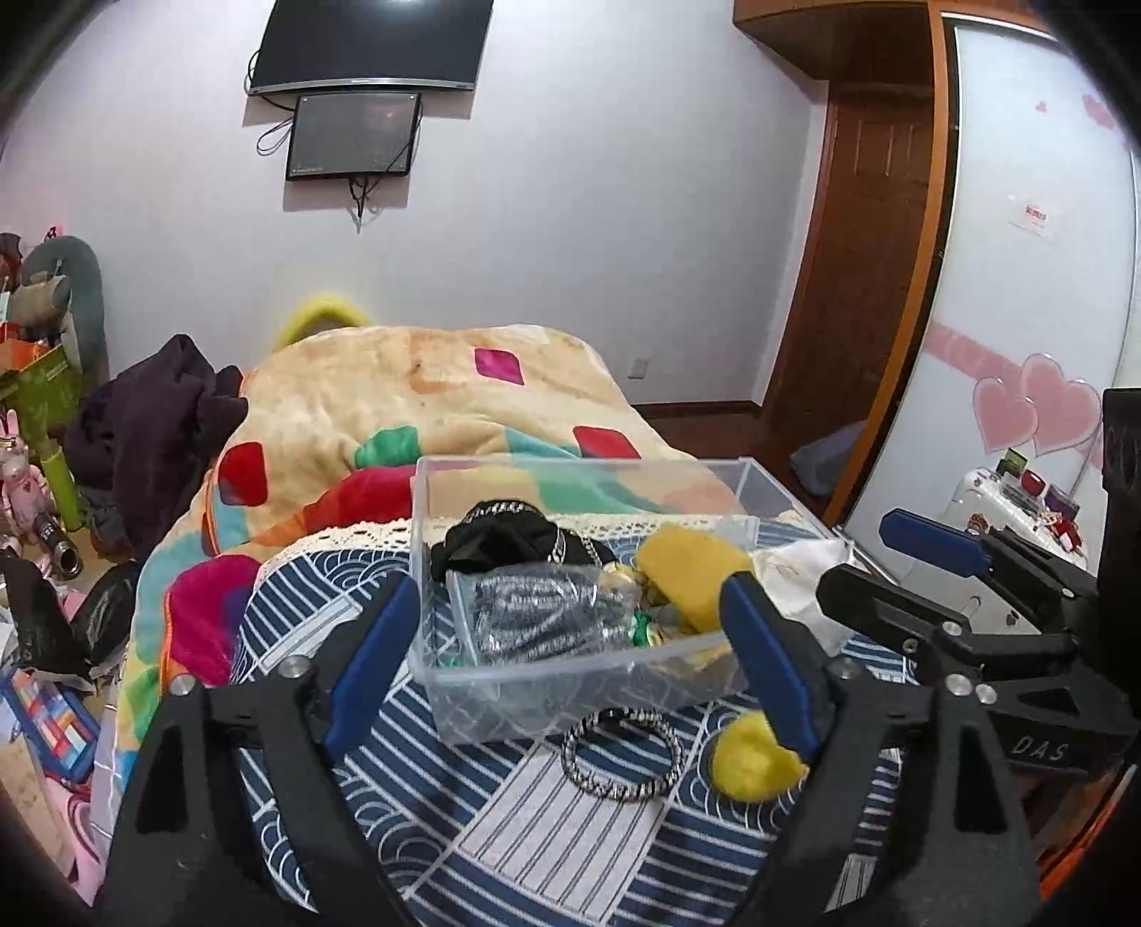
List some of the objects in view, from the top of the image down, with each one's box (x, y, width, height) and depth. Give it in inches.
colorful blanket: [117, 325, 570, 449], 21.8 in
clear plastic bin: [409, 456, 422, 288], 6.5 in
black fabric pouch: [431, 500, 186, 83], 8.7 in
yellow sponge: [637, 525, 116, 107], 7.7 in
clear plastic bag: [448, 563, 191, 102], 7.2 in
black white braided ring: [561, 708, 122, 94], 7.4 in
yellow sponge: [711, 711, 97, 92], 6.0 in

